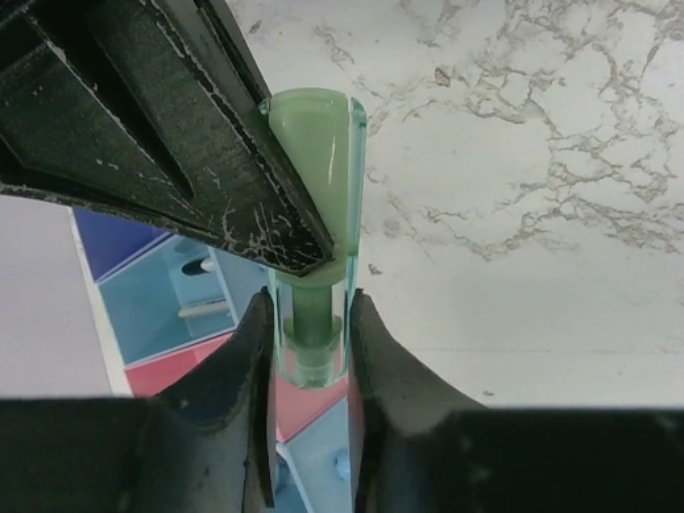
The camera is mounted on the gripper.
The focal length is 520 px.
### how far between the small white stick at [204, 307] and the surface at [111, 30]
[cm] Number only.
36.6

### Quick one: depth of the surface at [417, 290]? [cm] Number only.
32.9

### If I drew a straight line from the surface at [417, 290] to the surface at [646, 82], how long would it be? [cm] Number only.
16.5

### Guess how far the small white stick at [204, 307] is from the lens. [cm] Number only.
45.1

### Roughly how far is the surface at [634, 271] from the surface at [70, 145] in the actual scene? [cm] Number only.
25.0

